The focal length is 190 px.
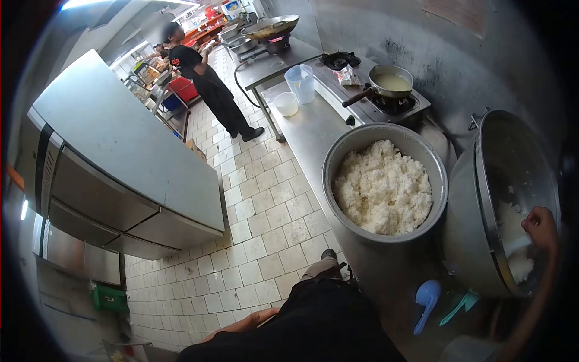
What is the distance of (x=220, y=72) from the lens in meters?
3.64

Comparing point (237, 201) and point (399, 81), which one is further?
point (237, 201)

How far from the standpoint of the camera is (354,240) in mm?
576

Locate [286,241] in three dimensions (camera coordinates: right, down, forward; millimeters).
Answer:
(-40, 502, 1473)

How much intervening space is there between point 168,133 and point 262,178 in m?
1.01

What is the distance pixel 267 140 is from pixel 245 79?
81.1cm

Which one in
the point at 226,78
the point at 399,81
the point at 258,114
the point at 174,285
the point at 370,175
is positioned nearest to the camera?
the point at 370,175

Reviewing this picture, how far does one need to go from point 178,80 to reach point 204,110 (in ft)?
2.44

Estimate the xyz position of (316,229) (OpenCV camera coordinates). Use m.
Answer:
(0.204, 0.396, 1.468)

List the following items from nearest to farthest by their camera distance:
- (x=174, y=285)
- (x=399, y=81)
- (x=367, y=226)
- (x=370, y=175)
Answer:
(x=367, y=226) < (x=370, y=175) < (x=399, y=81) < (x=174, y=285)

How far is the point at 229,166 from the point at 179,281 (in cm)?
144.4

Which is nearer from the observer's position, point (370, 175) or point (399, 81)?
point (370, 175)

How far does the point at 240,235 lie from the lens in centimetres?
159.7

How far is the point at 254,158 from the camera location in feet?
6.53

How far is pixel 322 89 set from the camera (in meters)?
0.87

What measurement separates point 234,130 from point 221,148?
31.2cm

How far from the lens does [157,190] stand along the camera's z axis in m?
0.93

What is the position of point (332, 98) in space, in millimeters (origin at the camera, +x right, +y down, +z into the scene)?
(196, -395, 814)

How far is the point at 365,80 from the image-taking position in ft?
2.49

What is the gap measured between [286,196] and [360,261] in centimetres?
117.0

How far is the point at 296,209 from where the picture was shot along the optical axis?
5.195ft

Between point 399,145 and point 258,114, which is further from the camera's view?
point 258,114

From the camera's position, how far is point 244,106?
8.326 ft
